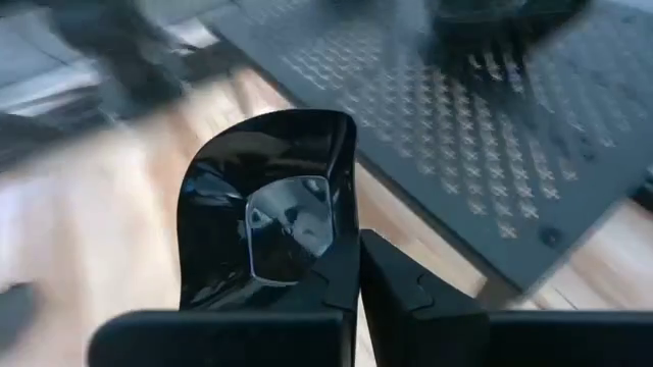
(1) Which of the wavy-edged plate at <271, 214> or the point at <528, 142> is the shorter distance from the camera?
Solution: the wavy-edged plate at <271, 214>
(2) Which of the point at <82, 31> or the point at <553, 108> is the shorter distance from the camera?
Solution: the point at <553, 108>
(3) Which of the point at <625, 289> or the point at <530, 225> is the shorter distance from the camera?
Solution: the point at <530, 225>
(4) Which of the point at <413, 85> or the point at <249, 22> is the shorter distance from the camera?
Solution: the point at <413, 85>
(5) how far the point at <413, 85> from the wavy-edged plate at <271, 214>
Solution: ~13.0 cm
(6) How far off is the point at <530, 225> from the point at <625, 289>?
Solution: ~20.6 cm
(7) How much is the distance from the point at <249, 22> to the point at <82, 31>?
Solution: ~26.4 cm
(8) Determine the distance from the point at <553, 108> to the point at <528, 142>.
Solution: ~3.1 cm
